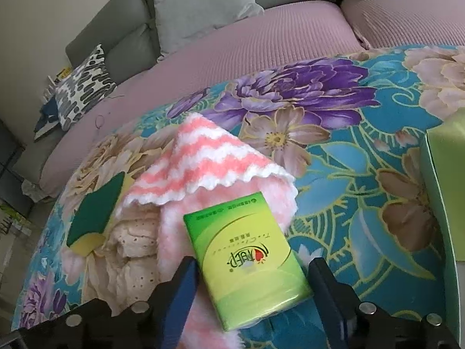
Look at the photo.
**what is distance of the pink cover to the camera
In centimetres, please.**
43.3

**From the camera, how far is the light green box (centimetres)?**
8.0

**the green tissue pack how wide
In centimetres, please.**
4.4

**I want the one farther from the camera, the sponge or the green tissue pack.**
sponge

